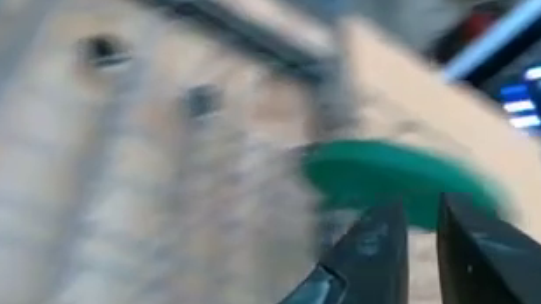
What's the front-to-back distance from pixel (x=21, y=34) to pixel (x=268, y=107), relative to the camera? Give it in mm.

187

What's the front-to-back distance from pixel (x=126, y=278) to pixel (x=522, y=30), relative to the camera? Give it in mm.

1350

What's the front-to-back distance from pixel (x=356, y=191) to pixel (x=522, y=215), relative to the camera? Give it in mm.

562

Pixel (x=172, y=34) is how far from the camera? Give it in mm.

812

